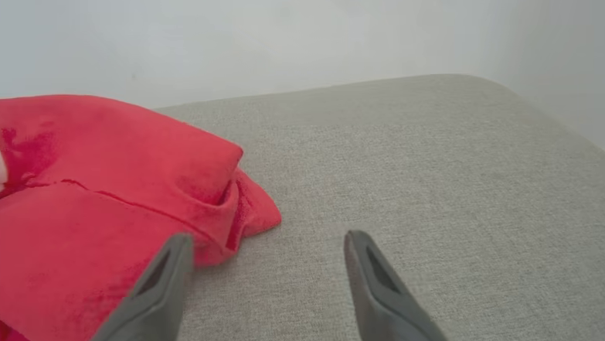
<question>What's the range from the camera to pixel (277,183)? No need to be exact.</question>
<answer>around 29 cm</answer>
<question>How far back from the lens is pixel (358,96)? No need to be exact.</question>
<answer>around 44 cm</answer>
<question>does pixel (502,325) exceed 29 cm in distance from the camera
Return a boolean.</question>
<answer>false</answer>
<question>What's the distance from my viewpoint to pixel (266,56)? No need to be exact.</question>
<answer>around 62 cm</answer>
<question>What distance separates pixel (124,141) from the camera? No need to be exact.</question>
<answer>around 23 cm</answer>
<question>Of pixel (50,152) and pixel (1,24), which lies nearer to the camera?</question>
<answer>pixel (50,152)</answer>
